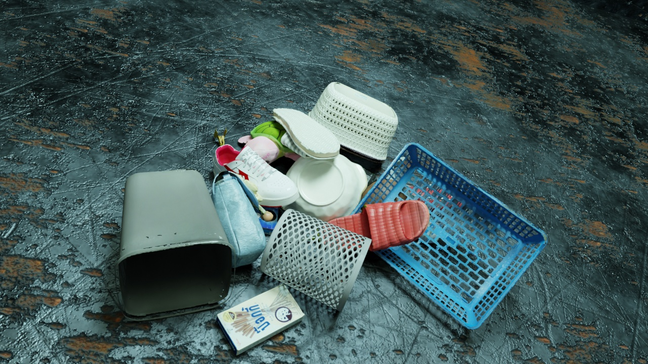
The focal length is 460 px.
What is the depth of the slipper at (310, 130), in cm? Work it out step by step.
Edge pixels: (273, 110), (338, 154)
True size across the line of sight: about 19.1 cm
Size in pixels = sqrt((338 - 273)^2 + (154 - 110)^2) = 78 px
Distance from the camera = focal length * true size / size in pixels = 460 * 19.1 / 78 = 112.6 cm
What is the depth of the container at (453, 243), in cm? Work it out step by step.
Edge pixels: (378, 179), (513, 286)
True size across the line of sight: about 38.7 cm
Size in pixels = sqrt((513 - 378)^2 + (286 - 179)^2) = 172 px
Distance from the camera = focal length * true size / size in pixels = 460 * 38.7 / 172 = 103.5 cm
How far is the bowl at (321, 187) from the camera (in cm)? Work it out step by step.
Edge pixels: (286, 175), (366, 175)
True size across the line of sight: about 18.7 cm
Size in pixels = 366 - 286 = 80 px
Distance from the camera = focal length * true size / size in pixels = 460 * 18.7 / 80 = 107.5 cm
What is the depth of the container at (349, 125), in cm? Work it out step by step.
Edge pixels: (316, 102), (392, 137)
True size across the line of sight: about 22.8 cm
Size in pixels = sqrt((392 - 316)^2 + (137 - 102)^2) = 84 px
Distance from the camera = focal length * true size / size in pixels = 460 * 22.8 / 84 = 124.9 cm
